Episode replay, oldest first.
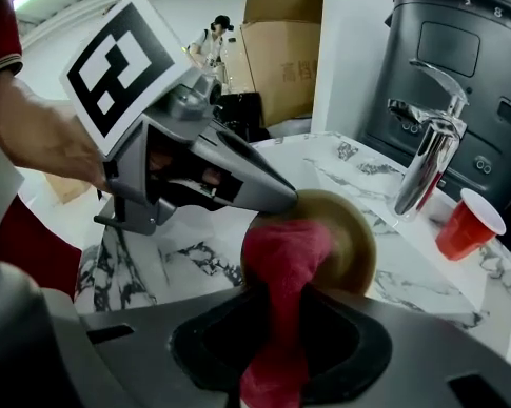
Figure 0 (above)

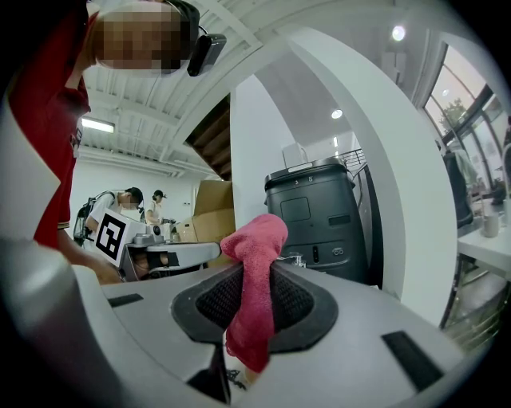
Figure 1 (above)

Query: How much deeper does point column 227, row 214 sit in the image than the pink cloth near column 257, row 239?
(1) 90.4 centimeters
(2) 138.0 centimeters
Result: 1
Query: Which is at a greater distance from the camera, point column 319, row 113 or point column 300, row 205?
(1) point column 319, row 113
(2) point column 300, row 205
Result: 1
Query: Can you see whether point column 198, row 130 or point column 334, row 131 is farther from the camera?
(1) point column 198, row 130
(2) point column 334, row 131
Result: 2
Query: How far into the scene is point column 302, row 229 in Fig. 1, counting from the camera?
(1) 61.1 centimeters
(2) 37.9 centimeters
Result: 1
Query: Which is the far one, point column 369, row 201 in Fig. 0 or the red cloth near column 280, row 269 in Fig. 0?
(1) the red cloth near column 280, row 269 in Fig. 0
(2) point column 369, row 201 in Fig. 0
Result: 2
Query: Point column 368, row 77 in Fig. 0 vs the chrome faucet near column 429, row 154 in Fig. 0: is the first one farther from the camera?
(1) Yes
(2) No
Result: 1
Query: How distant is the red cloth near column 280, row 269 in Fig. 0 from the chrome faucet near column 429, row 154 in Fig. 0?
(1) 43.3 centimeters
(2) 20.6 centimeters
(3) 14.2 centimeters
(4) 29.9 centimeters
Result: 2
